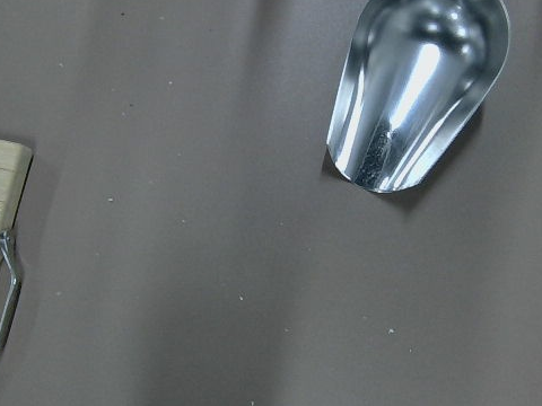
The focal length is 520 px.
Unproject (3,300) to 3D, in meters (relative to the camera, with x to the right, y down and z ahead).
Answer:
(-0.189, 0.069, 0.370)

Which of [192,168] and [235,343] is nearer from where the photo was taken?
[235,343]

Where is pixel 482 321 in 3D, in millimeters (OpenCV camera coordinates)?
(140, 79, 343)

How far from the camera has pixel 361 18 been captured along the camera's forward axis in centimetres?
34.3

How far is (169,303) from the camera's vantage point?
1.185ft

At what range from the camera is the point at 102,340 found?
1.184ft

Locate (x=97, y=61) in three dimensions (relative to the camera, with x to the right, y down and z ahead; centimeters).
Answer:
(-13.0, -10.6, 39.6)

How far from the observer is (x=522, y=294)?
0.344 metres

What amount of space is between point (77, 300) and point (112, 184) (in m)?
0.086

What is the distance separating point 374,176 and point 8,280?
267mm

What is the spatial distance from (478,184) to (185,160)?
0.674 ft

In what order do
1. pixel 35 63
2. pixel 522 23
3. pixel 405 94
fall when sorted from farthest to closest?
pixel 35 63 > pixel 522 23 > pixel 405 94

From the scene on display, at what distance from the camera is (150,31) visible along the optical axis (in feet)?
1.303

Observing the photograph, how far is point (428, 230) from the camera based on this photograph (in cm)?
35.6

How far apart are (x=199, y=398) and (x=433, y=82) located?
0.263 m

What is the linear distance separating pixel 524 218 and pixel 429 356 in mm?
114

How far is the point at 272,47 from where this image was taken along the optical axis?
1.270 ft

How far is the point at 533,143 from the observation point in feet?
1.180

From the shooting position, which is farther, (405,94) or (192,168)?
(192,168)

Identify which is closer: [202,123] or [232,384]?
[232,384]

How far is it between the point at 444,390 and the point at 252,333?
13.2 centimetres

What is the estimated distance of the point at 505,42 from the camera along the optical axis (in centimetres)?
33.1

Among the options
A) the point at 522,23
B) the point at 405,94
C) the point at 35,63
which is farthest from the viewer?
the point at 35,63
